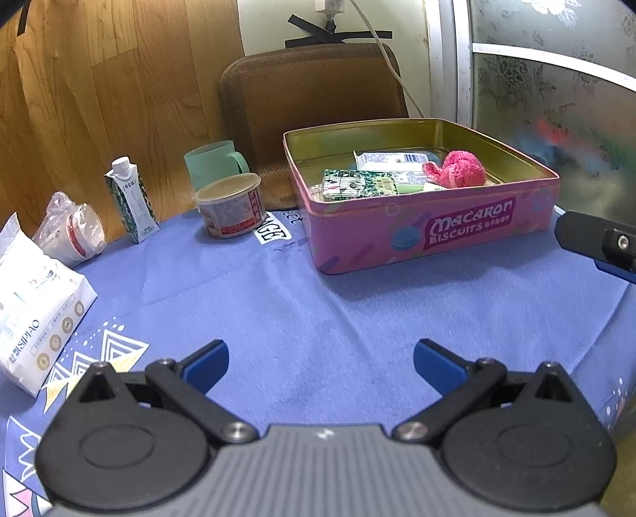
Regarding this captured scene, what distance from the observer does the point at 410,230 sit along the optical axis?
0.25 metres

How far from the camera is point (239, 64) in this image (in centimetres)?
39.1

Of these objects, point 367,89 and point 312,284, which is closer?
point 312,284

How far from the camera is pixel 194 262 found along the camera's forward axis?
31.2cm

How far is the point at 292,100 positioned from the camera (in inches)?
17.65

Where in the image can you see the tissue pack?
(36, 314)

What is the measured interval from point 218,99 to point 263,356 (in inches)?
17.43

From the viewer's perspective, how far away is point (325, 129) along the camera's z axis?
1.516 feet

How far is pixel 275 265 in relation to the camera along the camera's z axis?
0.28 meters

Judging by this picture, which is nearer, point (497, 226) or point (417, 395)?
point (417, 395)

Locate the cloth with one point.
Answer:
[318, 318]

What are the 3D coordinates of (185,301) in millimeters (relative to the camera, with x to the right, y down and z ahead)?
(-133, 28, 259)

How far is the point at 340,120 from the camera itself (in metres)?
0.50

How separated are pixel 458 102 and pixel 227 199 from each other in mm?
576

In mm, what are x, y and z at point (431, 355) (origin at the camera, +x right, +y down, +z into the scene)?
(46, 36, 117)

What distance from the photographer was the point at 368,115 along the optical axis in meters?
0.52

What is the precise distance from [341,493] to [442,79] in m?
0.73

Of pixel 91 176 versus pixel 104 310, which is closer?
pixel 104 310

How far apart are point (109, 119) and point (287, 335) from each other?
1.564 ft
